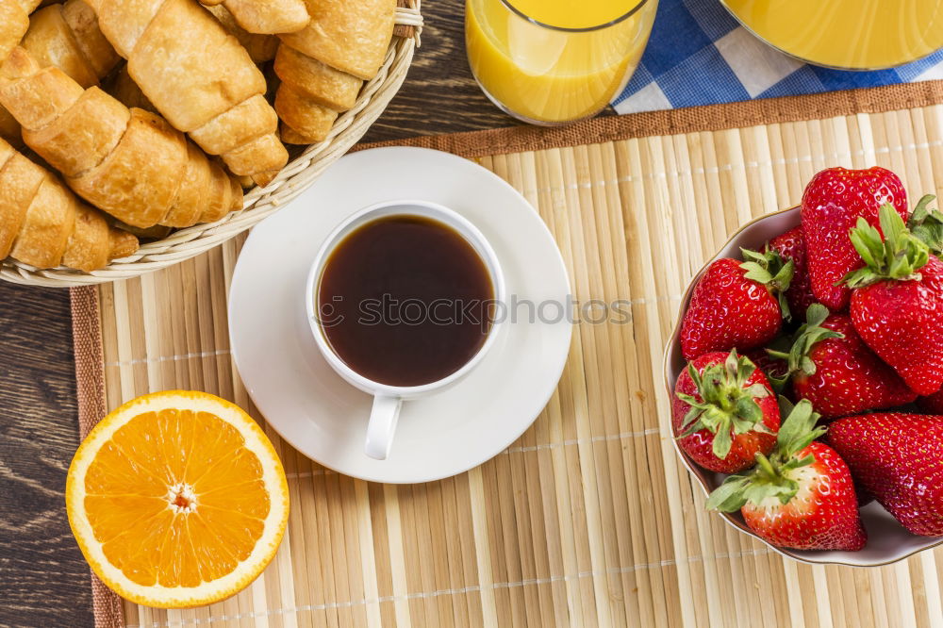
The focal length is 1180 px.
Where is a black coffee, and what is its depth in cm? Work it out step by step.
Position in the image: (405, 301)
Edge pixels: (320, 284), (489, 316)
Apparent size = sqrt((489 - 320)**2 + (316 - 284)**2) = 172 px
True size ~ 7.1 cm
Depth = focal length * true size / apparent size = 1180 * 7.1 / 172 = 48.7 cm
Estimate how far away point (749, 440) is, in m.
0.41
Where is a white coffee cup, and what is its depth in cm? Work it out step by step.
Position in the image: (376, 388)
Edge pixels: (369, 454), (423, 202)
Apparent size = sqrt((423 - 369)**2 + (454 - 202)**2) = 258 px
True size ~ 10.2 cm
Depth = focal length * true size / apparent size = 1180 * 10.2 / 258 = 46.7 cm
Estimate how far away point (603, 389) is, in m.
0.51
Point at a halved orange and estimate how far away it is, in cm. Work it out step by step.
Position in the image: (177, 500)
Edge pixels: (66, 485), (287, 513)
Apparent size = sqrt((287 - 66)**2 + (513 - 485)**2) = 223 px
True size ~ 9.1 cm
Depth = focal length * true size / apparent size = 1180 * 9.1 / 223 = 48.2 cm
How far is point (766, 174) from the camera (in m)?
0.52
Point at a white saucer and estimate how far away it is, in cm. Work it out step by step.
Position in the image: (345, 407)
Edge pixels: (229, 328), (566, 320)
Apparent size = sqrt((566 - 229)**2 + (328 - 320)**2) = 337 px
True size ~ 14.0 cm
Depth = focal length * true size / apparent size = 1180 * 14.0 / 337 = 49.0 cm
